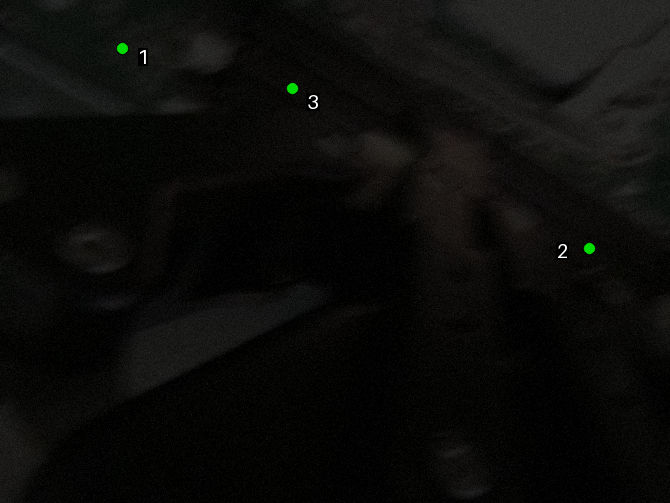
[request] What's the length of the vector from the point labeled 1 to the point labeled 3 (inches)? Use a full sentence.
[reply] The distance of the point labeled 1 from the point labeled 3 is about 1.9 in.
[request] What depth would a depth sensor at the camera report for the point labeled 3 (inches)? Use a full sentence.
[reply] The distance from the camera to the point labeled 3 is 7.3 in.
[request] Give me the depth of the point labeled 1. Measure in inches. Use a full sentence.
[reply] By my estimate, the point labeled 1 is 7.5 in from the camera.
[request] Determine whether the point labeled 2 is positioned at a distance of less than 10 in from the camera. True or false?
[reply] true
